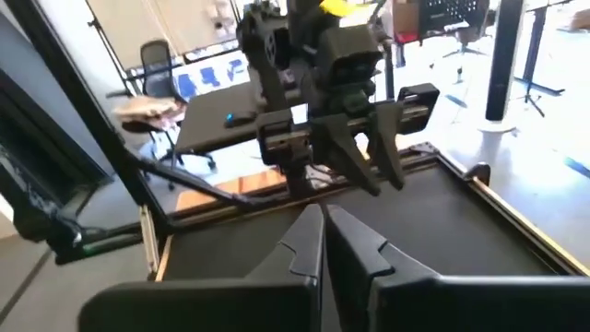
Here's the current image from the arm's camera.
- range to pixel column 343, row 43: 0.25 m
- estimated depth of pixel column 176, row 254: 0.71 m
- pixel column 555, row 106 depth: 2.56 m
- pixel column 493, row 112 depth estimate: 2.52 m
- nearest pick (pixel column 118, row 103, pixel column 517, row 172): Pixel column 517, row 172
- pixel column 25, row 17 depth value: 0.50 m
